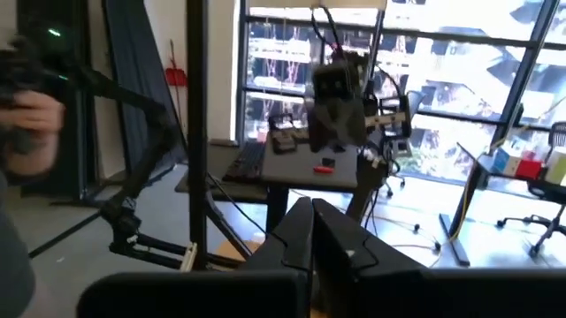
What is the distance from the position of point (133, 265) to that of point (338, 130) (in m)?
2.050

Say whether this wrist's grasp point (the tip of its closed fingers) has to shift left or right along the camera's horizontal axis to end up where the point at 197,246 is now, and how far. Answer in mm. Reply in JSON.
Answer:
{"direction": "left", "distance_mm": 251}

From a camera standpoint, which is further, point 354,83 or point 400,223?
point 400,223

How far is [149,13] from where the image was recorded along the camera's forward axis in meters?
3.127

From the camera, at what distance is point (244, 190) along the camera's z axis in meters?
1.165

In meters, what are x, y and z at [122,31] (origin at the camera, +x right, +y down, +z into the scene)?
(-1.491, -1.151, 2.539)

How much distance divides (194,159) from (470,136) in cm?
384.2

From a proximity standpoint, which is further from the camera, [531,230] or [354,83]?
[531,230]

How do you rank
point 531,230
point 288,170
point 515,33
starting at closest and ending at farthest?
point 288,170
point 531,230
point 515,33

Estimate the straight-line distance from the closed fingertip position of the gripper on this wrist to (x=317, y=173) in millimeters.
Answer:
1066

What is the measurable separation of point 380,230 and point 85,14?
3112 millimetres

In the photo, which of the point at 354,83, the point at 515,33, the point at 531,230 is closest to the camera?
the point at 354,83

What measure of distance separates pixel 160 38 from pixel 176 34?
0.291 meters

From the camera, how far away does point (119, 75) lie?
8.185 ft

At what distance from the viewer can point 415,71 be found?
11.702 ft

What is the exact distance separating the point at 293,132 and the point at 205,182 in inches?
14.67

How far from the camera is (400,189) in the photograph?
3.443m

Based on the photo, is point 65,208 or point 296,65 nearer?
point 65,208

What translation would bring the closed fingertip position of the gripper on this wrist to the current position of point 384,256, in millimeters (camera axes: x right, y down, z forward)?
(10, 3, -47)

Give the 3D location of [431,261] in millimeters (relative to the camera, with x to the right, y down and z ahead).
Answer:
(1139, 812, 2263)

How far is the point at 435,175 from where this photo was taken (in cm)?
375.3

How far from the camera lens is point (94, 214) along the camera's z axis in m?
2.386

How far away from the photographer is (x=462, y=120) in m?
3.538

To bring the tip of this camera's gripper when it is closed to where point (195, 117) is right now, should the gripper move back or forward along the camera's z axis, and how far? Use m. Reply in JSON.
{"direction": "forward", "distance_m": 0.518}

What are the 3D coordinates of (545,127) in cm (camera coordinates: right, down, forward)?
(299.7, -37.0, 329.7)

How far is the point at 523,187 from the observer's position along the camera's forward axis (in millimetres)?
3425

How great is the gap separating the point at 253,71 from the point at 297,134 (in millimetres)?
3702
